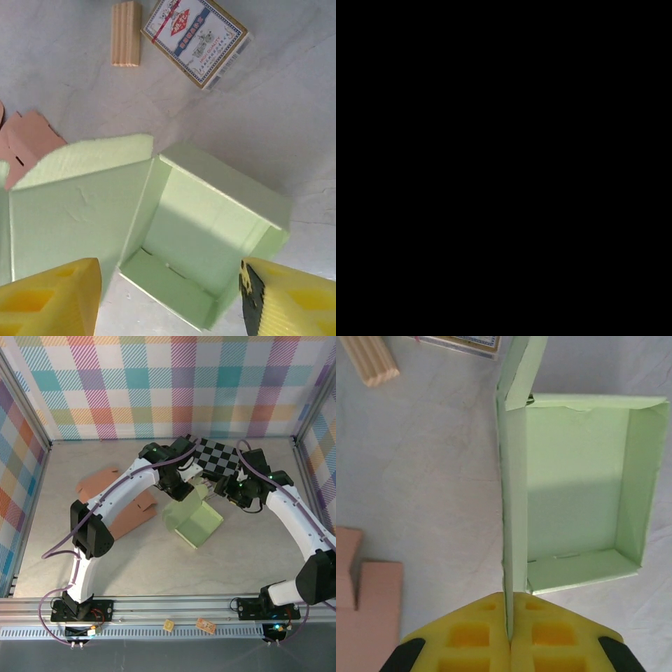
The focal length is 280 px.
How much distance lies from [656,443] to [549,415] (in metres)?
0.09

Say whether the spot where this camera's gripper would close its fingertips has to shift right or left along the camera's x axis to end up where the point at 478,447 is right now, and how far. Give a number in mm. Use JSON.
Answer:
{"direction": "left", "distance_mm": 26}

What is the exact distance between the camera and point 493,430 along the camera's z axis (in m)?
0.25

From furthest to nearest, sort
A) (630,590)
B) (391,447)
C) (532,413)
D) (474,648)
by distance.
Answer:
(630,590) > (391,447) > (532,413) > (474,648)

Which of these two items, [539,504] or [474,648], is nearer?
[474,648]

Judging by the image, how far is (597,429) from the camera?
241 mm

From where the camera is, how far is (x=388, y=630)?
10.43 inches

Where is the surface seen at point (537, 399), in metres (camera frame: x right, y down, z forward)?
(0.023, -0.071, 0.187)

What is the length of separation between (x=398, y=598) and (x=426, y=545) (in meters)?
0.06

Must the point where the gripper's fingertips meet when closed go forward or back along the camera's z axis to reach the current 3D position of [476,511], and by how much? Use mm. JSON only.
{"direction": "forward", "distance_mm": 169}

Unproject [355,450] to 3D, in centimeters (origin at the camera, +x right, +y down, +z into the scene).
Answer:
(-13.3, -4.8, 24.6)

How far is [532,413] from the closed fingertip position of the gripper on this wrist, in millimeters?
175

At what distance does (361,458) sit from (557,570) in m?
0.20

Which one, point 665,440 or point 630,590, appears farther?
point 630,590

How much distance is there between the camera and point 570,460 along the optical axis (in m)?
0.24

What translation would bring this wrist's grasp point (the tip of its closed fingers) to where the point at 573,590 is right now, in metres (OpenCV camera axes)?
(0.070, 0.054, 0.189)

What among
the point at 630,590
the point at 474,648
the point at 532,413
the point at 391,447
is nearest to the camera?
the point at 474,648

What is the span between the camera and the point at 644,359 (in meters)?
0.25

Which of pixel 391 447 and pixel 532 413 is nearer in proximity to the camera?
pixel 532 413

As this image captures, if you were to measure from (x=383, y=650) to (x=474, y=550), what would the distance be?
0.13m

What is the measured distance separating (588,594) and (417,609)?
17.5cm

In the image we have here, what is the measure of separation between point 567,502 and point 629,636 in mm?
170

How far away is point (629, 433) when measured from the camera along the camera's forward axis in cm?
24.4

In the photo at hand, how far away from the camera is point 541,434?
235 mm

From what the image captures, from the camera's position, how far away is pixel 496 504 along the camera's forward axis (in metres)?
0.26

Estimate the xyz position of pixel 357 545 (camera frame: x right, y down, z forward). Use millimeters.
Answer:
(-131, 37, 246)

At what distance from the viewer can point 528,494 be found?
245mm
